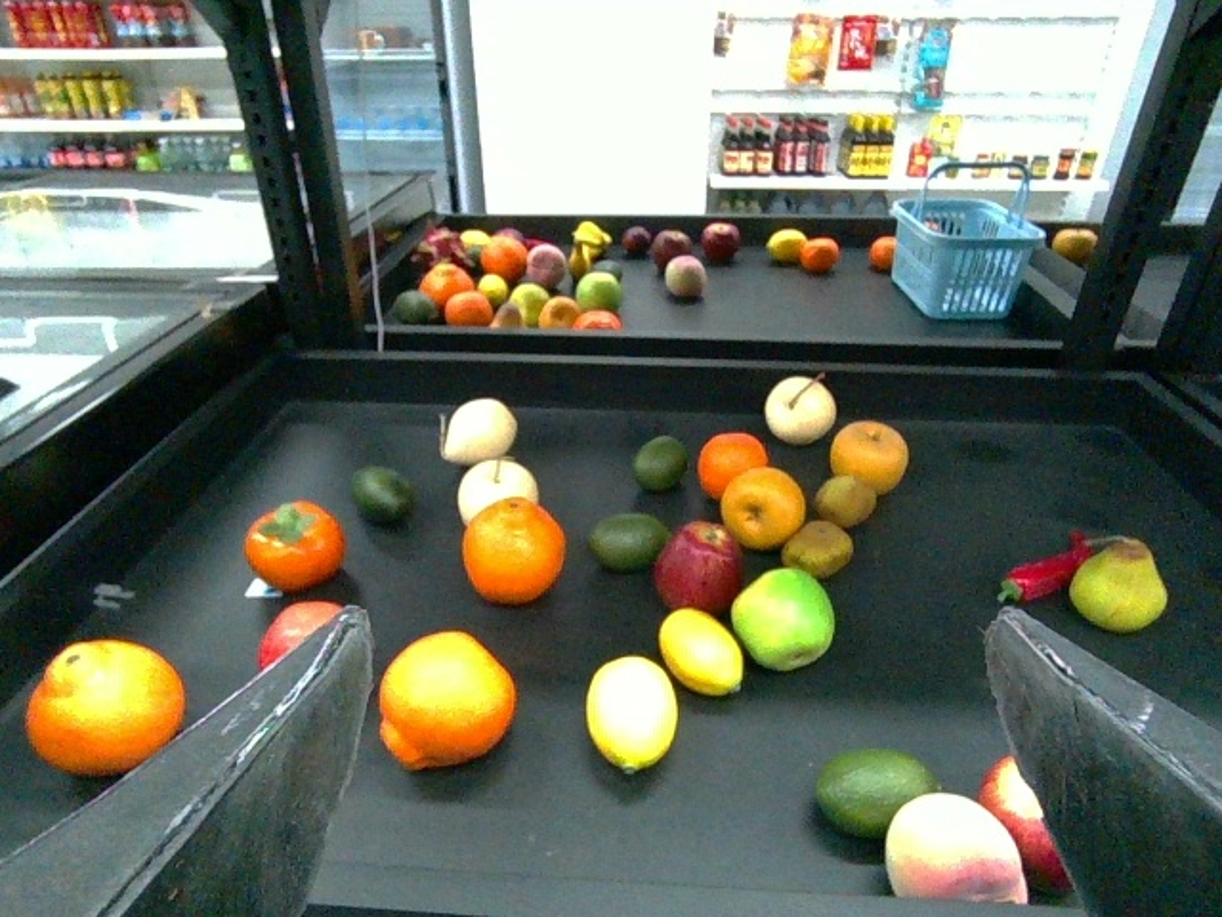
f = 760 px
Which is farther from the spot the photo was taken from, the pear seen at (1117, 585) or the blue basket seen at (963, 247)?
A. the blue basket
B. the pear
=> A. the blue basket
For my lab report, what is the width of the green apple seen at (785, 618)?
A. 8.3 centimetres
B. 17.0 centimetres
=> A. 8.3 centimetres
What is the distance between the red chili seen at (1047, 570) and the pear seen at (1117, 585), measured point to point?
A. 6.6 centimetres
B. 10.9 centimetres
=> A. 6.6 centimetres
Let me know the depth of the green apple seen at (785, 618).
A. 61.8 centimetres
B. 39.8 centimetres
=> A. 61.8 centimetres
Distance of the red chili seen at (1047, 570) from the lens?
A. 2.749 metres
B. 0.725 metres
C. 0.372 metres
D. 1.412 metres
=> B. 0.725 metres
